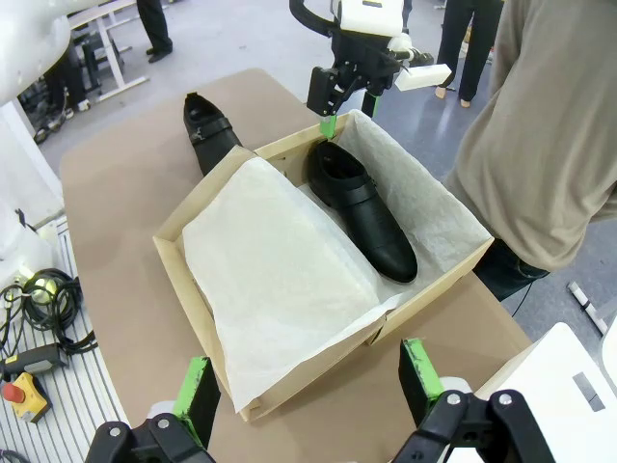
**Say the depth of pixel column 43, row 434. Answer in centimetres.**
approximately 51.9 cm

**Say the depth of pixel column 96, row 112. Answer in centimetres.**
approximately 219.5 cm

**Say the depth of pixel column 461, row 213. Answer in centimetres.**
approximately 43.7 cm

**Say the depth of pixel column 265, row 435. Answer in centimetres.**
approximately 42.2 cm

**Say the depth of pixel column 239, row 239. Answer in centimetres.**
approximately 46.1 cm

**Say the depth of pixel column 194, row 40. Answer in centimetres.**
approximately 255.7 cm

